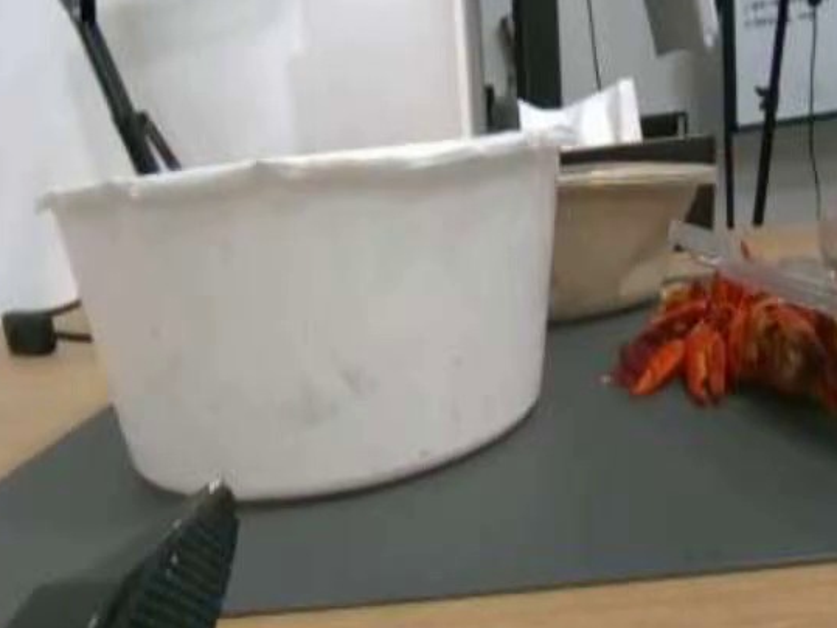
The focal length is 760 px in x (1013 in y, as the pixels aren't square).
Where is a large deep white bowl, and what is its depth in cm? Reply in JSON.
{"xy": [325, 316], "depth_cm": 25.8}
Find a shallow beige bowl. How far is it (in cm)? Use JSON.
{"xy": [620, 238], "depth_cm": 47.1}
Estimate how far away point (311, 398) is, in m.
0.27
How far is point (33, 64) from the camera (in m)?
0.82
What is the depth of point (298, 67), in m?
0.79
